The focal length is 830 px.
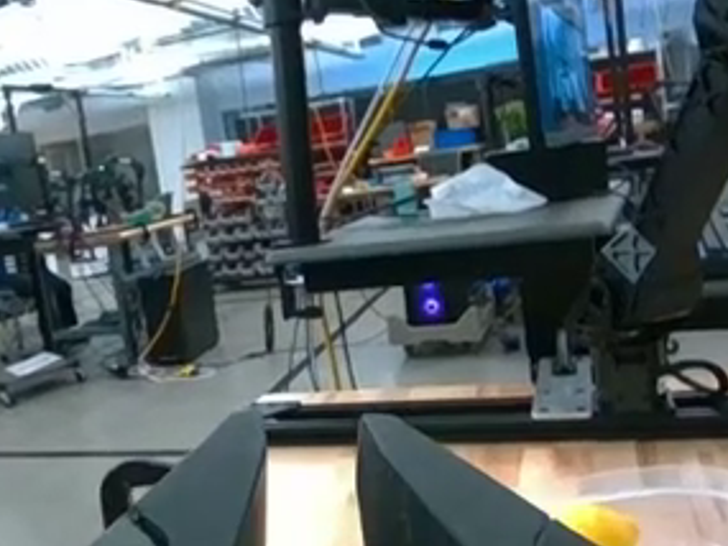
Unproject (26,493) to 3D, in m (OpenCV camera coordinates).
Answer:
(-1.288, 0.844, 2.976)

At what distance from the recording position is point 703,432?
707 mm

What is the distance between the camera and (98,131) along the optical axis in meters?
5.052

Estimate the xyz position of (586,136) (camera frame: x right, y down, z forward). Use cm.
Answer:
(31.7, -19.9, 128.0)

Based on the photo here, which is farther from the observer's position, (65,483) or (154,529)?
(65,483)

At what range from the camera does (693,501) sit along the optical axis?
56.7cm

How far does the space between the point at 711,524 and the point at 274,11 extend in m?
0.884

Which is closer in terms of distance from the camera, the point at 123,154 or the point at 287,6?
the point at 287,6

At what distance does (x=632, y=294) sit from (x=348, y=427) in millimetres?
275

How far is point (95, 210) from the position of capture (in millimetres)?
4871

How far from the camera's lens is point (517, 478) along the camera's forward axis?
2.190 feet

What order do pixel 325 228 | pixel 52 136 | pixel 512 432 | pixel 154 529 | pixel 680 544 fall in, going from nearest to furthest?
pixel 154 529, pixel 680 544, pixel 512 432, pixel 325 228, pixel 52 136

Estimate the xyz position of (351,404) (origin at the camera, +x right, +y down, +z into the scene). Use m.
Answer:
(-0.017, 0.137, 0.862)

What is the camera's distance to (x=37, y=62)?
4922 millimetres

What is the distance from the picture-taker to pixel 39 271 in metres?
4.528

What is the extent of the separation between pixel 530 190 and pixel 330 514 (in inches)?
31.04

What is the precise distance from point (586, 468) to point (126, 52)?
4917 mm

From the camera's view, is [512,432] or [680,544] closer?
[680,544]

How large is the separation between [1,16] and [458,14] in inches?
171.47

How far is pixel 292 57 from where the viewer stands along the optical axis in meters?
1.182

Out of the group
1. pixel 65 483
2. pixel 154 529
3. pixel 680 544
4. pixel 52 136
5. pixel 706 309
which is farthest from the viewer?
pixel 52 136

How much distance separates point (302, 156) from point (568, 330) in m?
0.542

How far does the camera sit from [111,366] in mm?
4558
